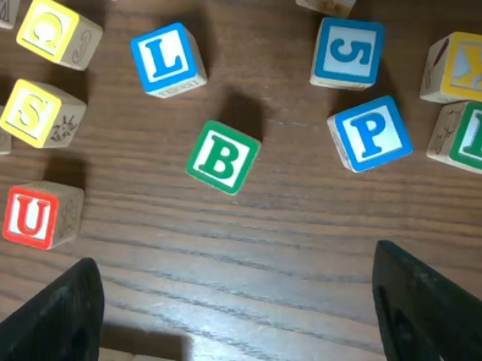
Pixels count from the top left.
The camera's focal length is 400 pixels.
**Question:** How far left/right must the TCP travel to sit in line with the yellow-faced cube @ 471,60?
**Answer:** Right 0.116 m.

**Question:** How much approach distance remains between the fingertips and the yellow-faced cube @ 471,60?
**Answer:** 0.113 m.

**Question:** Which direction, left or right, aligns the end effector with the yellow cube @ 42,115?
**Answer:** Left.

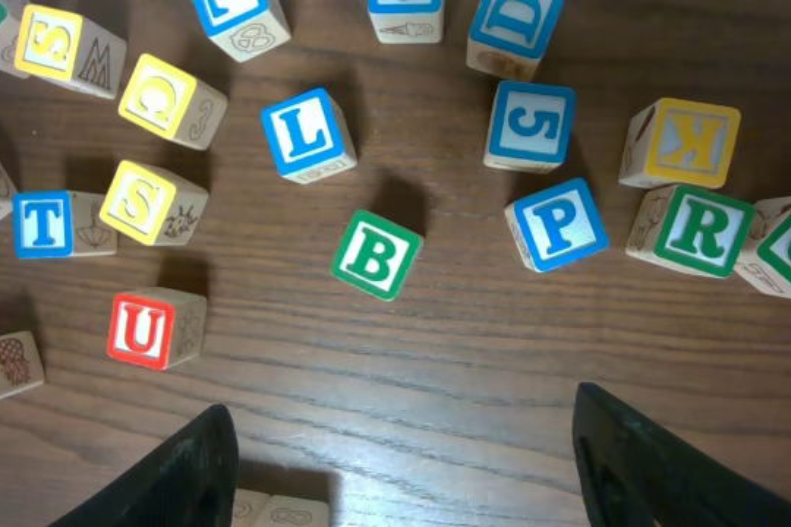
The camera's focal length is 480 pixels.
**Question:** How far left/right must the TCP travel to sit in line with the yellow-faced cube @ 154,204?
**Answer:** Left 0.105 m.

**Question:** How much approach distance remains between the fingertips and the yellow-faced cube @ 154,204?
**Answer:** 0.129 m.

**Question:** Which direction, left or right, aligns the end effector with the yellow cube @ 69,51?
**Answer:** Left.

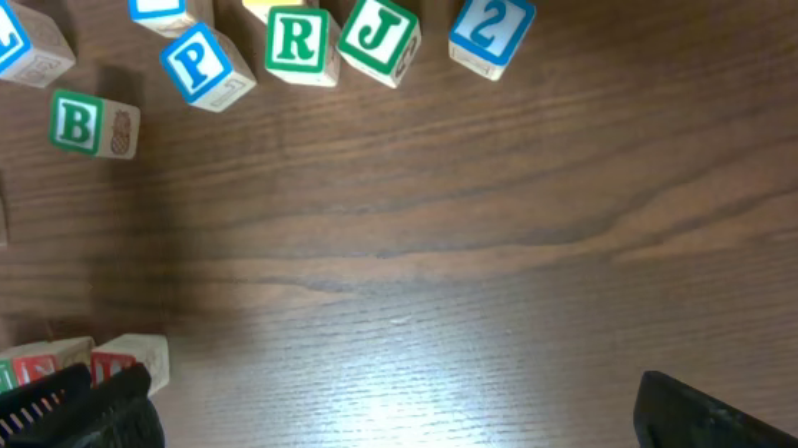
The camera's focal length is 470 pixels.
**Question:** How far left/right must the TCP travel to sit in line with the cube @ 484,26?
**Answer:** Right 0.044 m.

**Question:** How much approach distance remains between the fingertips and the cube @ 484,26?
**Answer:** 0.161 m.

